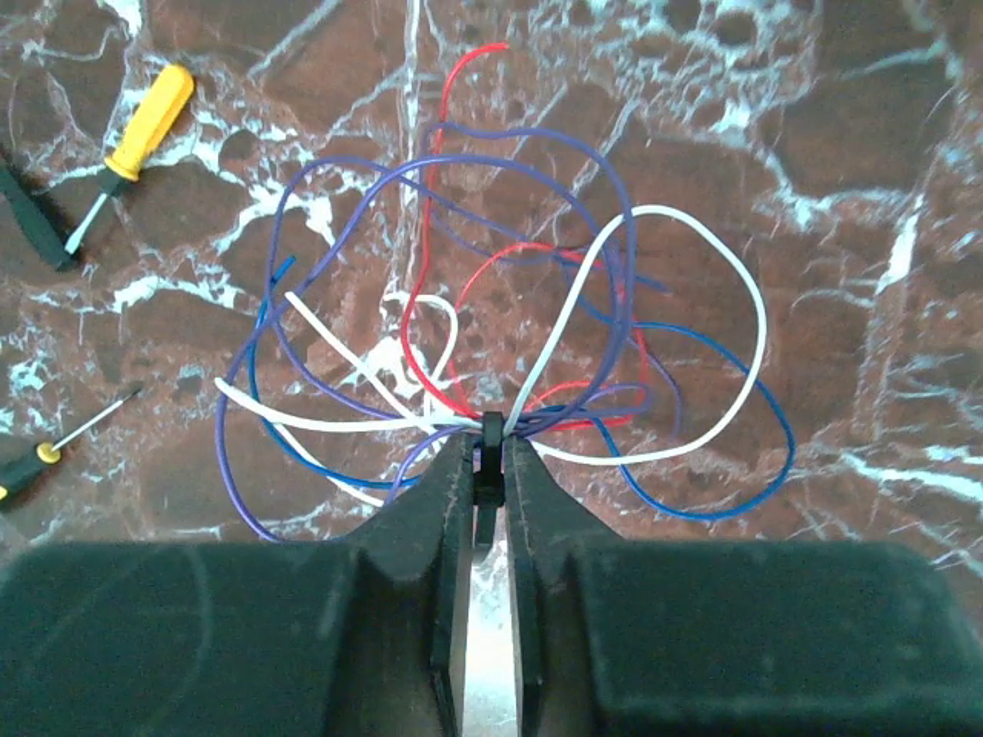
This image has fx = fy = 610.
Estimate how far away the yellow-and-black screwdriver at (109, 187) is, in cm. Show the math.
True size ≈ 13.3 cm
Endpoints: (68, 252), (184, 70)
Size in pixels = √((184 − 68)² + (252 − 70)²) = 216 px
Distance from the camera = focal length × true size ÷ size in pixels = 610 × 13.3 ÷ 216 = 37.6 cm
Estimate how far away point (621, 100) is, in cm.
33.3
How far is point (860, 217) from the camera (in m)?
0.324
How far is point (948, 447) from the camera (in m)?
0.330
